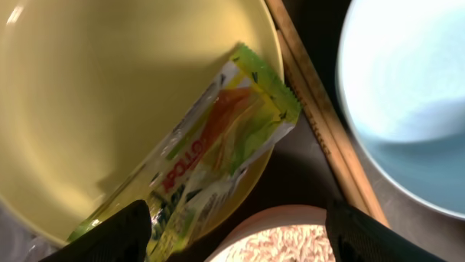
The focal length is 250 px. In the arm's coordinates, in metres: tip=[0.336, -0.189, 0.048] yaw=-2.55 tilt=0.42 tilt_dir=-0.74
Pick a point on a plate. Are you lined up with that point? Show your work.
Plate: at (108, 54)
Spot straight below the gripper: (239, 191)
Offset right in the image ≈ -0.083 m
Offset up in the image ≈ 0.073 m
Image right, in the arm's axes = (cos(yaw), sin(yaw)) = (cos(-2.55), sin(-2.55)) = (-0.830, -0.558)
Image up, in the arm's axes = (-sin(yaw), cos(yaw)) = (0.558, -0.830)
Move = offset right · image right + offset up · image up = -0.083 · (-0.830, -0.558) + 0.073 · (0.558, -0.830) = (0.110, -0.014) m
Target = tip + move = (0.336, -0.189) + (0.110, -0.014) = (0.446, -0.203) m
Distance to move = √(0.110² + (-0.014)²) = 0.111 m
Lined up (within 0.02 m)? 0.111 ≥ 0.02, so no
